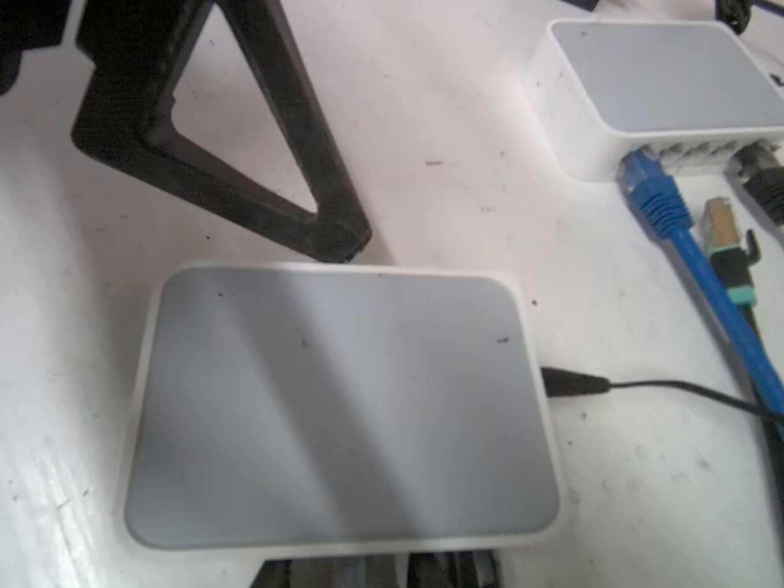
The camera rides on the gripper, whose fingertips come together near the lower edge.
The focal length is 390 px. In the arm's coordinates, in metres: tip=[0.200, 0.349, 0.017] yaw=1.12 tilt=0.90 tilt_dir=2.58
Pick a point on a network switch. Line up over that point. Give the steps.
Network switch: pixel (337, 408)
Spot straight below the gripper: (344, 562)
Offset right in the picture ≈ -0.003 m
Offset up in the picture ≈ 0.032 m
Picture right, in the arm's axes = (cos(yaw), sin(yaw)) = (cos(1.12), sin(1.12)) = (0.436, 0.900)
Picture up, in the arm's axes = (-sin(yaw), cos(yaw)) = (-0.900, 0.436)
Move = offset right · picture right + offset up · picture up = -0.003 · (0.436, 0.900) + 0.032 · (-0.900, 0.436) = (-0.030, 0.011) m
Goal = tip + move = (0.200, 0.349) + (-0.030, 0.011) = (0.170, 0.360) m
Distance to move = √((-0.030)² + 0.011²) = 0.032 m
Lined up before moving (within 0.02 m)? 0.032 ≥ 0.02, so no
